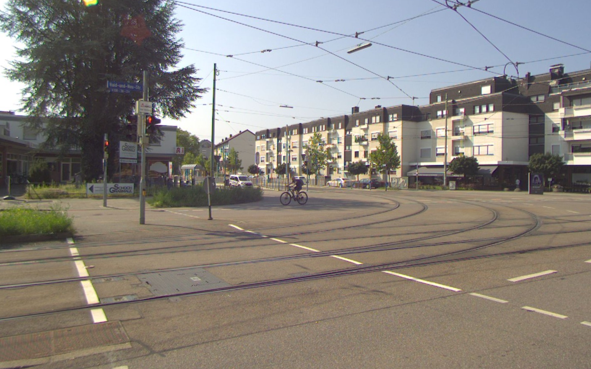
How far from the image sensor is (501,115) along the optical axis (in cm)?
5633

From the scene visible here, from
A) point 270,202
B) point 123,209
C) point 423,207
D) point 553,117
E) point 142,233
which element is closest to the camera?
point 142,233

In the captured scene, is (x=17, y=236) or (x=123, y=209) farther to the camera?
(x=123, y=209)

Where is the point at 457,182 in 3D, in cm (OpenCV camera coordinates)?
(2070, -25, 5467)

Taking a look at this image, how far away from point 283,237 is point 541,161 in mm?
51489

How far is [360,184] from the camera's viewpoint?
5245 cm

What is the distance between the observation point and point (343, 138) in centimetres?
7727

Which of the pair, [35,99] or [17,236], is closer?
[17,236]

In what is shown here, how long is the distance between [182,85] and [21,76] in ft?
39.0

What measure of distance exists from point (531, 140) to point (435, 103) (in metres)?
13.6

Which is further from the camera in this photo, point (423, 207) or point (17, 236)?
point (423, 207)

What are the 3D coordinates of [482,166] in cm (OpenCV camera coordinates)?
(2425, -231, 5538)

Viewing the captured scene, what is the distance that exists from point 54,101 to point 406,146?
51.4 m

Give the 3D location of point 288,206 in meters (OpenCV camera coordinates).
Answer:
(-0.36, 0.99, 19.45)

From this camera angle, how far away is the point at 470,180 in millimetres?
53950

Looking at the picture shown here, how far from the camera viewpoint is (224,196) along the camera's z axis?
81.8 feet

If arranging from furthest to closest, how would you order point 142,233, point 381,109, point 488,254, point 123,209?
point 381,109 → point 123,209 → point 142,233 → point 488,254

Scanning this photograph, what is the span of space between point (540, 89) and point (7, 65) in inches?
2432

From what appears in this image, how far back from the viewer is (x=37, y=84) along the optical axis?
2837cm

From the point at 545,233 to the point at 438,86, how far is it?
60269 mm

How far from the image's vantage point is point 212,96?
3833cm

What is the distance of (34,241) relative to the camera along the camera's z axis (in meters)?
8.81

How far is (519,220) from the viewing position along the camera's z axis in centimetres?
1515
